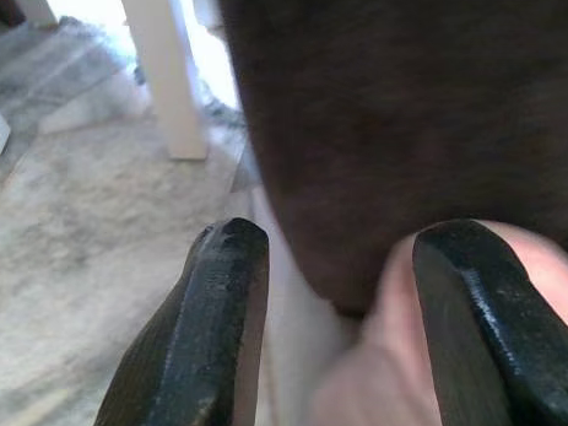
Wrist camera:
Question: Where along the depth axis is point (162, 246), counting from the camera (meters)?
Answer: about 0.635 m

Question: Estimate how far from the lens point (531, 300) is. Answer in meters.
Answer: about 0.067 m

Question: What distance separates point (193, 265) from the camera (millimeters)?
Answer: about 79 mm

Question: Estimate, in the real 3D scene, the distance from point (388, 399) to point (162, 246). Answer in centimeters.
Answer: about 43.3 cm

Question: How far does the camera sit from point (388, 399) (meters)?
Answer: about 0.261 m

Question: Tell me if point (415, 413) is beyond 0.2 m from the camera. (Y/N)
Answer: Y

